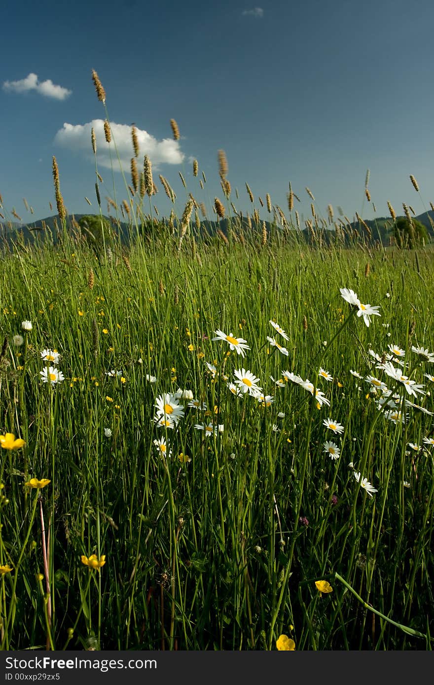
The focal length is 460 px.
Report the longest visible dimension of the grass seed head at (x=148, y=176). Roughly is fine.

I'd put the grass seed head at (x=148, y=176) at 2 inches.

Distance of the grass seed head at (x=148, y=176) from the lens? Roughly is fine.

Close to 23 inches.

